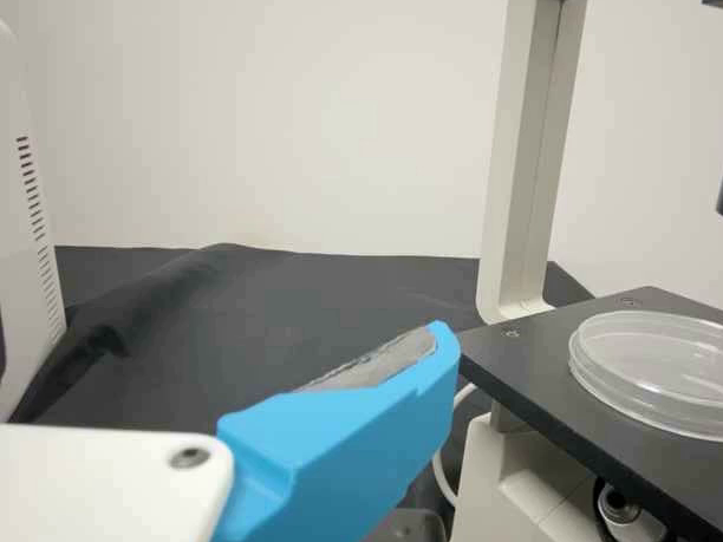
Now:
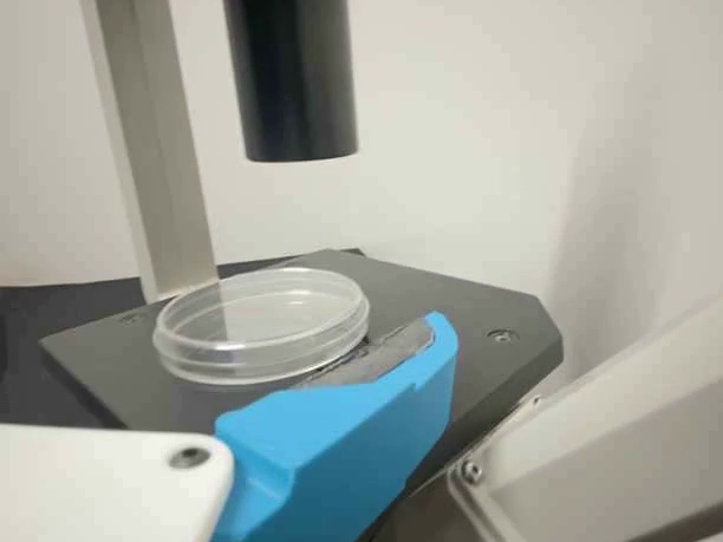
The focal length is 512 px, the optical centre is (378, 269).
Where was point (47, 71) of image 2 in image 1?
[312, 66]
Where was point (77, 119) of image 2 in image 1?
[327, 112]
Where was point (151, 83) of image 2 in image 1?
[546, 116]
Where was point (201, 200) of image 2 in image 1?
[552, 227]
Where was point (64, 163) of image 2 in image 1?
[308, 149]
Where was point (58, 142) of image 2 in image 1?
[307, 130]
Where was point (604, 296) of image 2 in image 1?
out of view
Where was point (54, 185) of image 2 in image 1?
[296, 168]
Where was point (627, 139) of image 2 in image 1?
out of view
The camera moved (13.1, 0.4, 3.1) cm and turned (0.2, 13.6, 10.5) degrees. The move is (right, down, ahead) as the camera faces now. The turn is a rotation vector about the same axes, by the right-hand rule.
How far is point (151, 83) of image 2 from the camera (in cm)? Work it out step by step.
Match in image 1: (546, 116)
Lens distortion: small
With the camera's turn undone = (546, 116) rotated by (-0.2, -13.6, -10.5) degrees = (391, 108)
Disparity in x = 391 − 151 = 240 px
Pixels from centre = 391 − 378 = 13 px
Depth = (focal length × move right − pixels from centre × move ahead) / disparity = (512 × 13.1 − 13 × 3.1) / 240 = (6707.2 − 40.3) / 240 = 6666.9 / 240 = 27.8 cm
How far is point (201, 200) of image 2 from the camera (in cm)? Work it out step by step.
Match in image 1: (552, 227)
Lens distortion: small
With the camera's turn undone = (552, 227) rotated by (-0.2, -13.6, -10.5) degrees = (415, 212)
Disparity in x = 415 − 201 = 214 px
Pixels from centre = 415 − 378 = 37 px
Depth = (focal length × move right − pixels from centre × move ahead) / disparity = (512 × 13.1 − 37 × 3.1) / 214 = (6707.2 − 114.7) / 214 = 6592.5 / 214 = 30.8 cm
